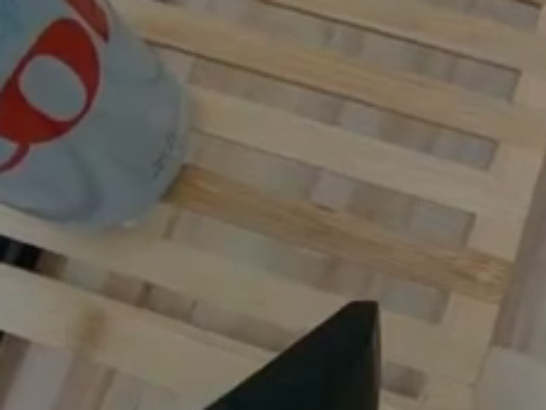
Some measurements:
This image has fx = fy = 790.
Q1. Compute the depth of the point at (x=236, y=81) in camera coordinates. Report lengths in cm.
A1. 29.1

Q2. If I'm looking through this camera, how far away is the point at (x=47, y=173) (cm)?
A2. 22.5

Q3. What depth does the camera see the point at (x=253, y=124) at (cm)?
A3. 27.7

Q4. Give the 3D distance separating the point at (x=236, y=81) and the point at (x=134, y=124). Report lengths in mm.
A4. 64

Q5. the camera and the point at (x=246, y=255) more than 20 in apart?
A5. No.

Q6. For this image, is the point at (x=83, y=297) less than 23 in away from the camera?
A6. Yes.

